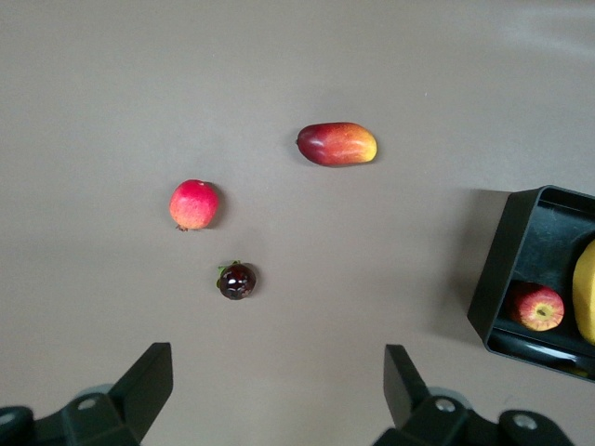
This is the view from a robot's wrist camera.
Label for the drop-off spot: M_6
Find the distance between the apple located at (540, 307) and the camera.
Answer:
Approximately 52.1 centimeters
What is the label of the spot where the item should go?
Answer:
M_6
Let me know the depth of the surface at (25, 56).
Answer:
Approximately 62.6 centimeters
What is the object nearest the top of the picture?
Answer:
It looks like a red and yellow mango.
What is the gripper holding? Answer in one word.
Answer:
Nothing
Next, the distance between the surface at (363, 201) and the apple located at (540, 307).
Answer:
Approximately 30.2 centimeters
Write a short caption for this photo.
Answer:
Several pieces of fruit lie on a plain grey surface and in a black tray.
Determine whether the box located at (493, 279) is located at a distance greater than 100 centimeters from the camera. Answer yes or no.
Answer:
No
